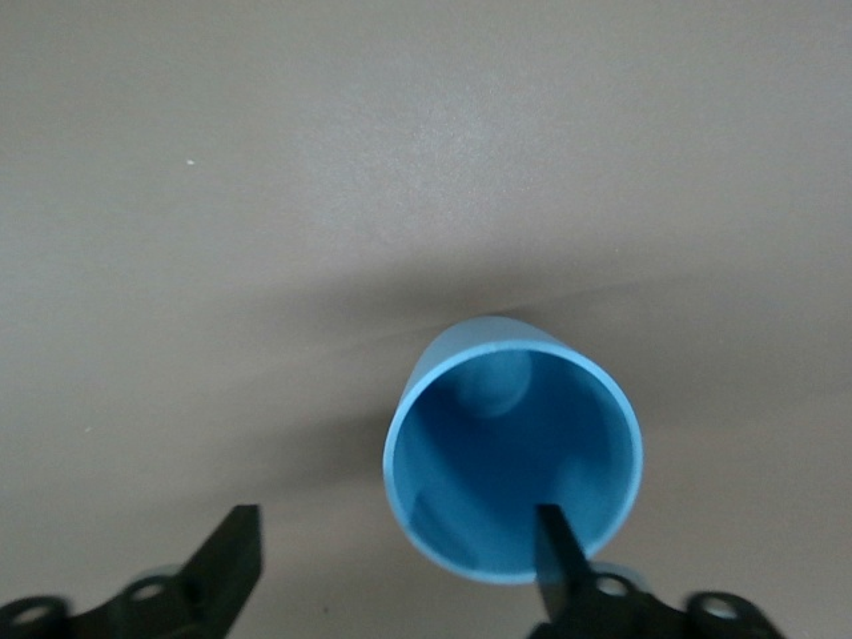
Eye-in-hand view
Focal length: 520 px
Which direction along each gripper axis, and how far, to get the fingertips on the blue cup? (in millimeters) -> 50 to the right; 7 up; 90 forward
